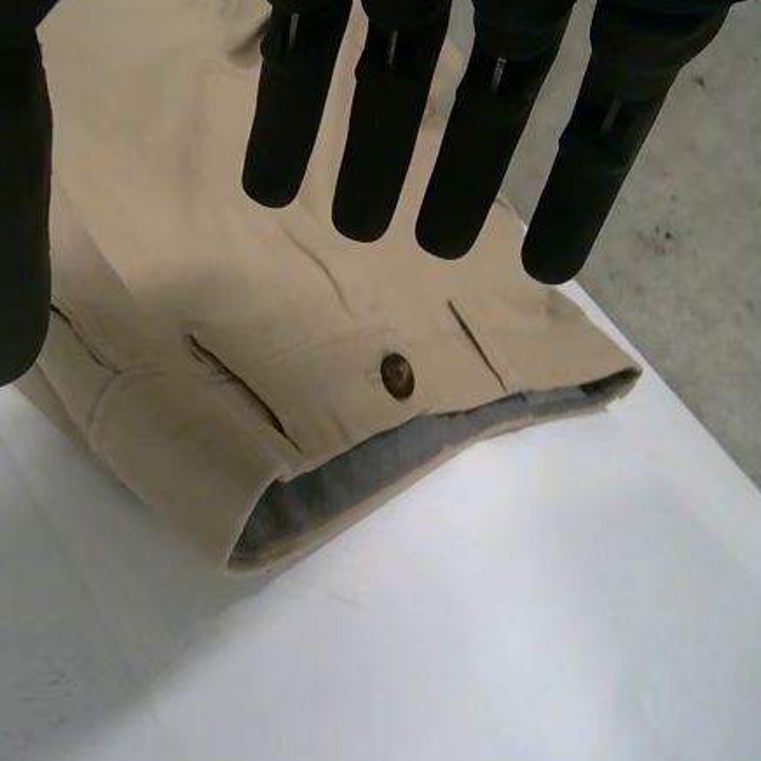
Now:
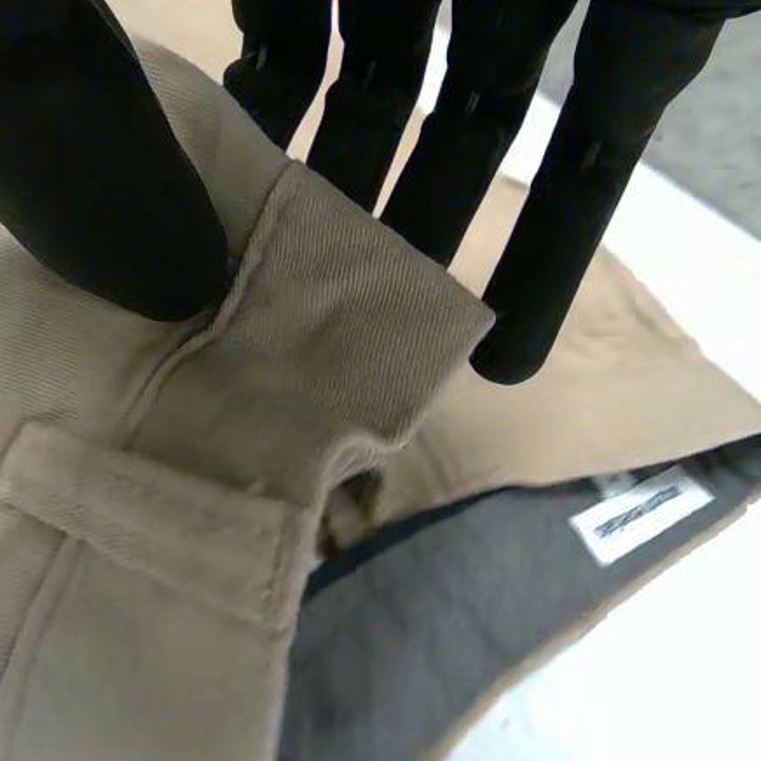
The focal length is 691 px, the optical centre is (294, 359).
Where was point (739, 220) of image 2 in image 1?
[605, 306]
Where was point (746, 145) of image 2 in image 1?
[625, 237]
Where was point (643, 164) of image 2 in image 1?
hidden
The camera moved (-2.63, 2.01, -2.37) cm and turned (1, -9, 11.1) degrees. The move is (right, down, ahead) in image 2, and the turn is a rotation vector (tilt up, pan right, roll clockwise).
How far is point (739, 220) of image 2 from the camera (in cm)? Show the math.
In image 1: (605, 306)
Lens distortion: small
Corrected for the turn = (605, 306) rotated by (-1, 9, -11.1) degrees = (728, 239)
Parallax in y = 239 - 220 = 19 px
Pixels from centre = 239 - 359 = -120 px
Depth = (focal length × move down - pixels from centre × move ahead) / parallax = (691 × 2.01 - (-120) × (-2.37)) / 19 = (1388.91 - 284.4) / 19 = 1104.51 / 19 = 58.1 cm
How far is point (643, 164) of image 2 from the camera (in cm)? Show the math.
In image 1: hidden, so can't triangulate
Depth by eye ≈ 60.4 cm
